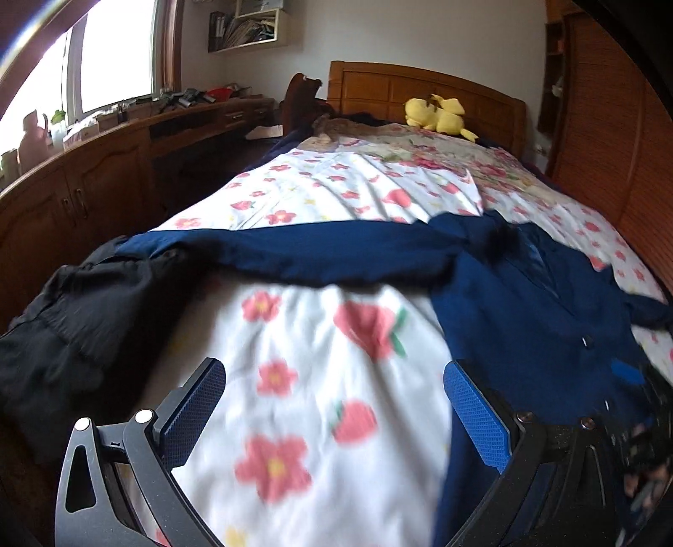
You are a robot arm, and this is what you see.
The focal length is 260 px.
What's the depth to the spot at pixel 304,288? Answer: 24.5 centimetres
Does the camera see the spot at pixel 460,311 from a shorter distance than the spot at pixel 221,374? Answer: no
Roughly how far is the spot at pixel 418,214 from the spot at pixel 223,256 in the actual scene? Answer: 30.6 centimetres
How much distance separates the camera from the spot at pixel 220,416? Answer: 14.9 centimetres
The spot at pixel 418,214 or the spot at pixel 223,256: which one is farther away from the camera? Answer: the spot at pixel 418,214
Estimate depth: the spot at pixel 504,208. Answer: 52.2 centimetres
